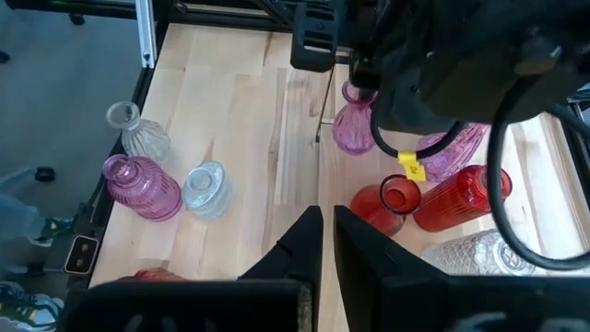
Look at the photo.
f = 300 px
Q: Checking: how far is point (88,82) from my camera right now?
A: 146.9 centimeters.
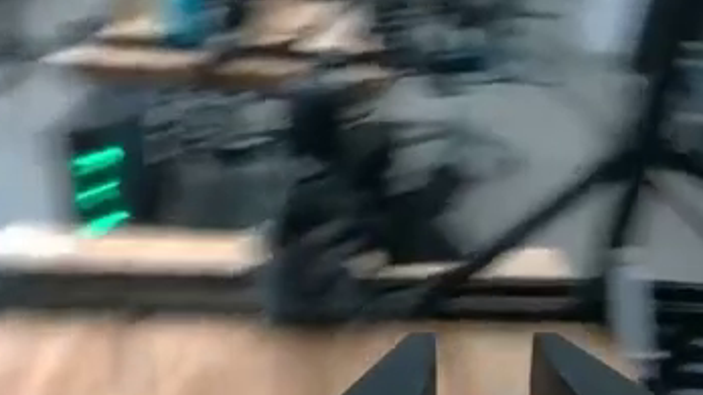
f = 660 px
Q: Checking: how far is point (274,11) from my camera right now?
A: 223.4 centimeters.
